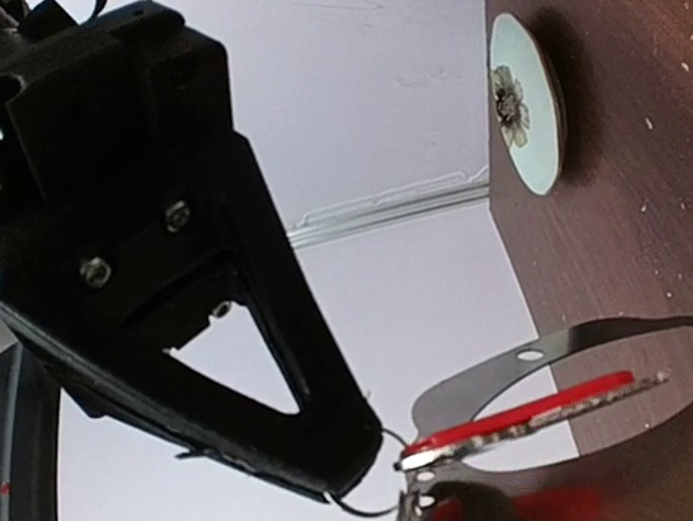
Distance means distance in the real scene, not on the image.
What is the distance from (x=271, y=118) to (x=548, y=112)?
1.478ft

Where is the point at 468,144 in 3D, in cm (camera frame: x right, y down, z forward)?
(21.3, -20.9, 87.0)

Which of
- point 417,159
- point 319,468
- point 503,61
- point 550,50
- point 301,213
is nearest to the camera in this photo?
point 319,468

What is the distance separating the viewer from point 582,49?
0.36 meters

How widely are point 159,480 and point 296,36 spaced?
74.9cm

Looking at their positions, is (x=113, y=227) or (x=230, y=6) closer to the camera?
(x=113, y=227)

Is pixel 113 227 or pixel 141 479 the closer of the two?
pixel 113 227

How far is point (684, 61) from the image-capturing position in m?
0.23

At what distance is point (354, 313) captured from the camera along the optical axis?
0.88 meters

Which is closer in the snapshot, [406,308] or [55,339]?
[55,339]

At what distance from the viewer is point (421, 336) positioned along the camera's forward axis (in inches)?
32.38

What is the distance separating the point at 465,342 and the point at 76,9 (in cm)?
76.1

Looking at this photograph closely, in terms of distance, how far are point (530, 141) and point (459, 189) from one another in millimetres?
404

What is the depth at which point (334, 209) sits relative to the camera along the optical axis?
0.97 m

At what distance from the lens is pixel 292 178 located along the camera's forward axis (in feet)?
2.91

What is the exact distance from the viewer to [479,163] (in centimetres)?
91.4

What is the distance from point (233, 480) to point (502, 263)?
1.935 ft

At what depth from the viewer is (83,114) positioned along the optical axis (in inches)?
3.68

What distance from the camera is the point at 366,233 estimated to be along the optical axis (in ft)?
3.19

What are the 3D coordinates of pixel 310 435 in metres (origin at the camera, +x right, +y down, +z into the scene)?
(-0.007, 0.031, 0.086)

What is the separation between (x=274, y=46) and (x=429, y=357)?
0.53m

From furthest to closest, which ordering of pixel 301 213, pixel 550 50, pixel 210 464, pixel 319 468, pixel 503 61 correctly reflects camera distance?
1. pixel 301 213
2. pixel 210 464
3. pixel 503 61
4. pixel 550 50
5. pixel 319 468

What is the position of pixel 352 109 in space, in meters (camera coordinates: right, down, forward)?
(0.007, -0.239, 0.782)
